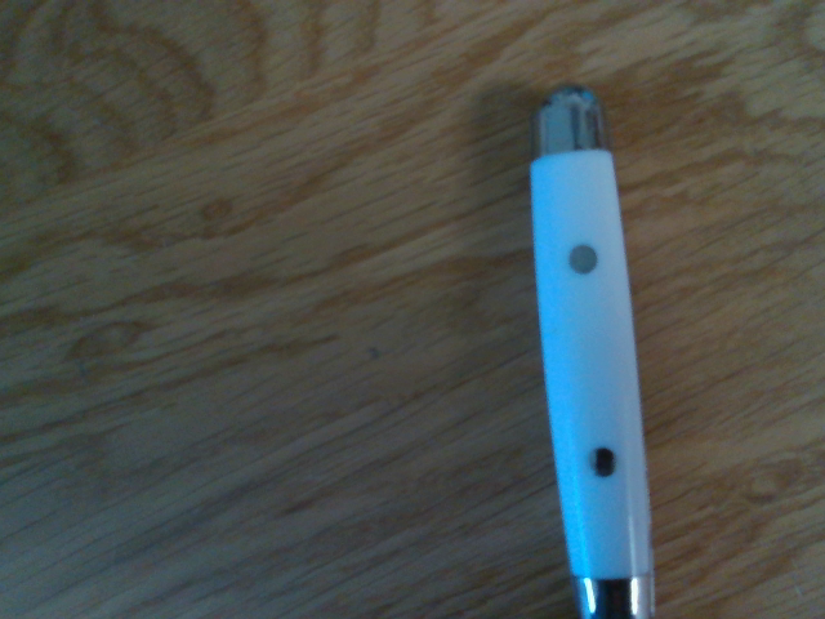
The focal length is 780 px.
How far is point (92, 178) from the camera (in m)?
0.154
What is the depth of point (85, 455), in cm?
15.4
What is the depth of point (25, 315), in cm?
15.5
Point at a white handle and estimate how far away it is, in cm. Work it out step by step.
Location: (588, 374)
Endpoints: (543, 358), (635, 349)
Size in the image = sqrt((635 - 543)^2 + (358 - 349)^2) = 92 px
Actual size ≈ 1.6 cm
Distance from the camera = focal length * actual size / size in the image = 780 * 1.6 / 92 = 13.6 cm
